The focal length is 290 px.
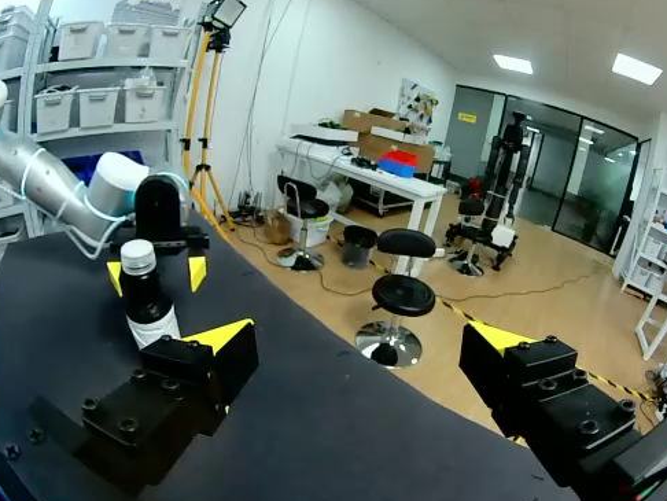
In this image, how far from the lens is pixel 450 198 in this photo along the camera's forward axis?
3890 millimetres

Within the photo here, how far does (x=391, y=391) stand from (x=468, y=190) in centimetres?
424.4

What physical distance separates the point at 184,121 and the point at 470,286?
2.25 metres

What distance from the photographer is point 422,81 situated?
10.411ft

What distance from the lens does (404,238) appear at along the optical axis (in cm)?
134.7

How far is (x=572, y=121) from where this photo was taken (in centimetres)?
257.9

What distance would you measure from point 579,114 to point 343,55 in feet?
10.46

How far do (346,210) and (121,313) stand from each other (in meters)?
2.65

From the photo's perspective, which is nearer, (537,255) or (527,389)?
(527,389)

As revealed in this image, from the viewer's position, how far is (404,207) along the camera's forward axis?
10.660 feet

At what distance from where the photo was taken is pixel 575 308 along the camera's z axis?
66.51 inches

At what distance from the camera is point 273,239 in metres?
2.16

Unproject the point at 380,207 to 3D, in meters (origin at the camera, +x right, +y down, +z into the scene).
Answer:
(0.475, -0.429, 2.873)

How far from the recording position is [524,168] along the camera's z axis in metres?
2.03

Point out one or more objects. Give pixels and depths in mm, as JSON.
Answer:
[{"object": "bottle", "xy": [147, 301], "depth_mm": 259}]

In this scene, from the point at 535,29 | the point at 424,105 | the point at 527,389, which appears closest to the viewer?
the point at 527,389

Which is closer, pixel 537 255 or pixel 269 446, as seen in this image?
pixel 269 446

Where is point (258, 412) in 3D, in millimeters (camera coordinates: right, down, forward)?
(-100, 207, 322)
